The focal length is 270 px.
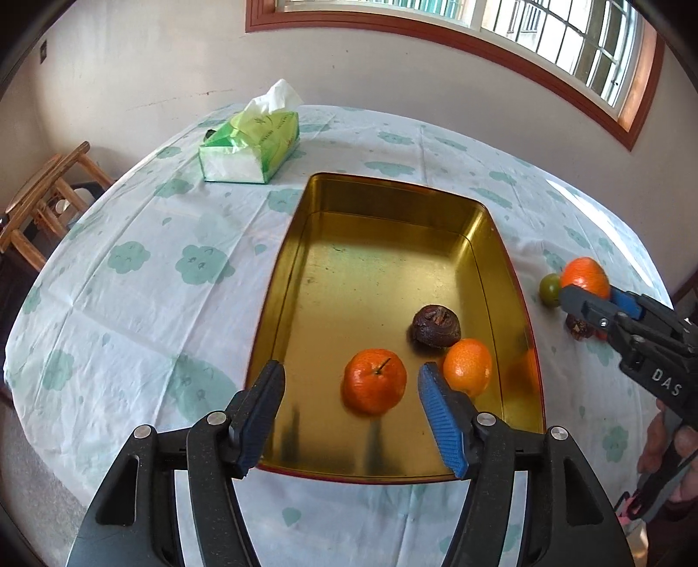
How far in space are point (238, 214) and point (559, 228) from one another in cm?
46.7

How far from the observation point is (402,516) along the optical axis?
0.125m

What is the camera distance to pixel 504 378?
0.582 feet

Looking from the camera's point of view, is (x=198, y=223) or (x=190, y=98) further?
(x=190, y=98)

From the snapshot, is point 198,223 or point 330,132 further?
point 330,132

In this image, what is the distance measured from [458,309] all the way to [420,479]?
0.150 metres

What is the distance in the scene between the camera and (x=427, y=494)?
0.135 meters

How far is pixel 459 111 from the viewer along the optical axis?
2.263ft

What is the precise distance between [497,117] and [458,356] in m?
0.922

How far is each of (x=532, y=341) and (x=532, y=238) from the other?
0.721 feet

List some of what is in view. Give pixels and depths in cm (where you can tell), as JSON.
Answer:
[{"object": "wooden stool", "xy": [47, 196]}, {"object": "green tissue box", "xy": [251, 144], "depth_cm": 25.6}, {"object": "gold metal tin", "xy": [392, 196], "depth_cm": 24.3}, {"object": "table", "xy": [130, 261], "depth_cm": 21.0}, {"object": "dark brown fruit", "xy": [436, 326], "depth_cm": 18.3}]

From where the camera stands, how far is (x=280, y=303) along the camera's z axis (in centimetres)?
18.6

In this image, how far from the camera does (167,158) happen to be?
331 mm

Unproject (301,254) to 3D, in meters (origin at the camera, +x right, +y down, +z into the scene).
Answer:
(-0.042, -0.036, 0.231)

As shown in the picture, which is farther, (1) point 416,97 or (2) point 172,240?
(1) point 416,97

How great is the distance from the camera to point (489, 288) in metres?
0.221

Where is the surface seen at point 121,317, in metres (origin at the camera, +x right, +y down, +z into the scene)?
(-0.206, 0.020, 0.176)

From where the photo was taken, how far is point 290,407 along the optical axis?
160 mm
